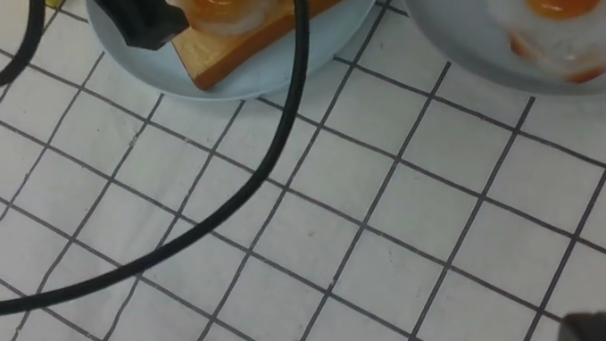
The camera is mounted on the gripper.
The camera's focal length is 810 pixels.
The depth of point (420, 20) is 17 inches.
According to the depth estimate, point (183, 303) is 17 inches from the camera.
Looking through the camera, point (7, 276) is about 18 inches away.
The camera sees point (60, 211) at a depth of 18 inches.
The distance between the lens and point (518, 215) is 16 inches.
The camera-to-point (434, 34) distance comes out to 17 inches.
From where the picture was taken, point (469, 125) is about 17 inches away.
